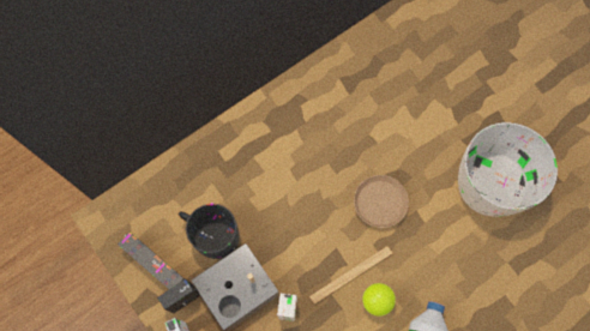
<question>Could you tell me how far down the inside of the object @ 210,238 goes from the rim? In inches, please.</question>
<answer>2.5 in</answer>
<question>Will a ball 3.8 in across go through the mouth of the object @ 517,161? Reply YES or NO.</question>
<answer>YES</answer>
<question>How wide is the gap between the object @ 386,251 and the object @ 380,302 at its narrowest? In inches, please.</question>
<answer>1.3 in</answer>
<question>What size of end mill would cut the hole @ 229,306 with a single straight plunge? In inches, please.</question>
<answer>1.5 in</answer>
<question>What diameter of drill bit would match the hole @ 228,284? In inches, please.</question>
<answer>0.6 in</answer>
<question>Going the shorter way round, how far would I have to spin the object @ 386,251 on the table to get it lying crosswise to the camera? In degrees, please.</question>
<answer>32 degrees</answer>
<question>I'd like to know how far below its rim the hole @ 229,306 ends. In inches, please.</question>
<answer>1.4 in</answer>
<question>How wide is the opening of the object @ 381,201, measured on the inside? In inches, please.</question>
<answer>3.9 in</answer>
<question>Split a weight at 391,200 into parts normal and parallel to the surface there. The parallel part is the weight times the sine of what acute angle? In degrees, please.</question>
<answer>0 degrees</answer>
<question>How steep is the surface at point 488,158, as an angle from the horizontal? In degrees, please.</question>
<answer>2 degrees</answer>
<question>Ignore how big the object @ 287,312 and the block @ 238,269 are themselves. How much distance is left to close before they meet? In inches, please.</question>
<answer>0.3 in</answer>
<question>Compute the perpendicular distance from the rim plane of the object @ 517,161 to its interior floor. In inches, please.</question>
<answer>4.0 in</answer>
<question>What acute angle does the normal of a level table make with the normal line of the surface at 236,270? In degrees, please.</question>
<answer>0 degrees</answer>
